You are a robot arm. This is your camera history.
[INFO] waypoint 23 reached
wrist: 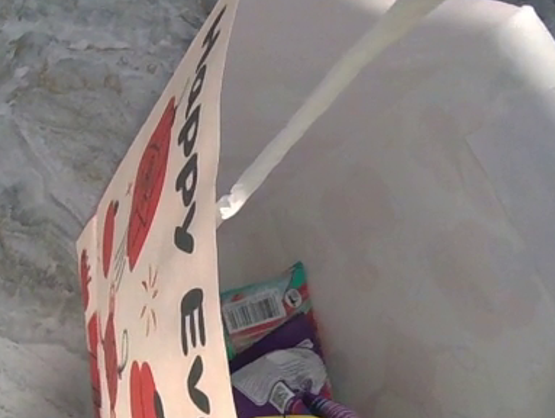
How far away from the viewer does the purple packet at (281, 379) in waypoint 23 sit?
roughly 297 millimeters
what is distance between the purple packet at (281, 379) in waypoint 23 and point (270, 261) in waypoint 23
roughly 96 millimeters
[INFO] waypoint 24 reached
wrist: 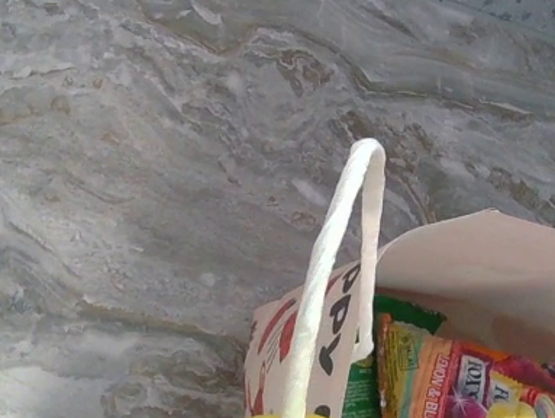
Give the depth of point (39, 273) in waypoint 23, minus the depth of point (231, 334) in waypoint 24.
-53 millimeters
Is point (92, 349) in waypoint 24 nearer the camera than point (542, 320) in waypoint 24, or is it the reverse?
point (542, 320) in waypoint 24
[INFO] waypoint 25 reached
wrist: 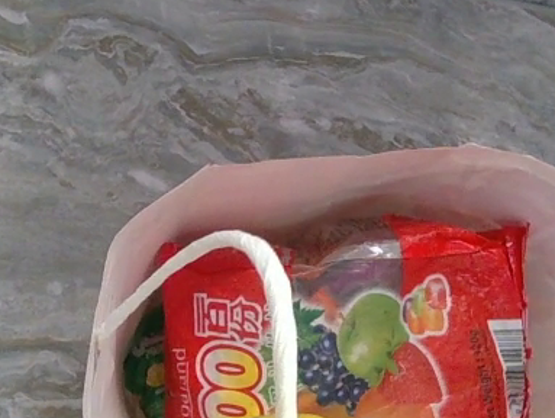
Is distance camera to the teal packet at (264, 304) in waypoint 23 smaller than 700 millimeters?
yes
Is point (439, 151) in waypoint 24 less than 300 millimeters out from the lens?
no
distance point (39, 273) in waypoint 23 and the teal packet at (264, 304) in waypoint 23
roughly 138 millimeters
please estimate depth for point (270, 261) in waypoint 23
roughly 376 millimeters
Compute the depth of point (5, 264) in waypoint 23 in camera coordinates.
roughly 336 millimeters
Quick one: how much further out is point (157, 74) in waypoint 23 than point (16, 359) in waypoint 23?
roughly 110 millimeters
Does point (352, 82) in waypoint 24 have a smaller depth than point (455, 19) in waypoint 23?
no
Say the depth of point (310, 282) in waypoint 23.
roughly 365 millimeters
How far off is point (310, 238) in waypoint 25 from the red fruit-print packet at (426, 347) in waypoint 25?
roughly 67 millimeters
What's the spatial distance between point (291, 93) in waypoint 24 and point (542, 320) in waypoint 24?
roughly 292 millimeters
